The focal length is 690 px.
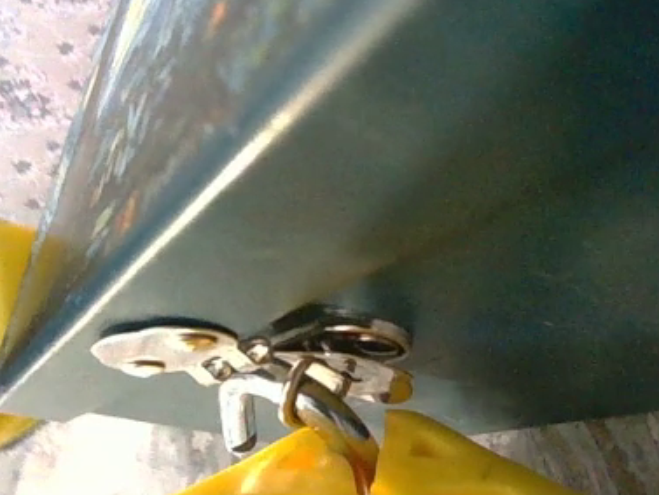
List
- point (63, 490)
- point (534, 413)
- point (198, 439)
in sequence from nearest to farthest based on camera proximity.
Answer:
point (534, 413) < point (198, 439) < point (63, 490)

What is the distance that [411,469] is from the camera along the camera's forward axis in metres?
0.078

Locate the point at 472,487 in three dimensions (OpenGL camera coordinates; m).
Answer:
(0.015, -0.025, -0.074)

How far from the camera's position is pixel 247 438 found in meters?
0.108

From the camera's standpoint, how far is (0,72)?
59.5cm

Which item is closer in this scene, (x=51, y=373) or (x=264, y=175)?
(x=264, y=175)

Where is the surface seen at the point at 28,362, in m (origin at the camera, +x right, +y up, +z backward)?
(-0.051, -0.019, -0.119)

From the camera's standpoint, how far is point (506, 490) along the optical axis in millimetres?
73

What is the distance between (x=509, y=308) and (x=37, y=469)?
1.711ft

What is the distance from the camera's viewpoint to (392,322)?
0.082 meters

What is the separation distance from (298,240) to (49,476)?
18.16 inches

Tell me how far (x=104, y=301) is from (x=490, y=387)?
5.4 cm

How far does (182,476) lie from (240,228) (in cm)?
20.3

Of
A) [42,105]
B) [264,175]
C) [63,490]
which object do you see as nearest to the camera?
[264,175]

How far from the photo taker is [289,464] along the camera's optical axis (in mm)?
81

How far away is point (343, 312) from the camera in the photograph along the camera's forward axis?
0.081m

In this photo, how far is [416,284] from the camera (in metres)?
0.071

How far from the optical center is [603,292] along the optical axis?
0.213 feet

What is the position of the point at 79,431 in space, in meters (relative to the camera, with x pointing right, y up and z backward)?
(-0.150, -0.109, -0.423)

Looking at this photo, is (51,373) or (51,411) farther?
(51,411)

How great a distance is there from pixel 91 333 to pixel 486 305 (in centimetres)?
5.7

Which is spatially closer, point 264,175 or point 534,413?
point 264,175

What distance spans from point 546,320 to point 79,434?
0.402 m
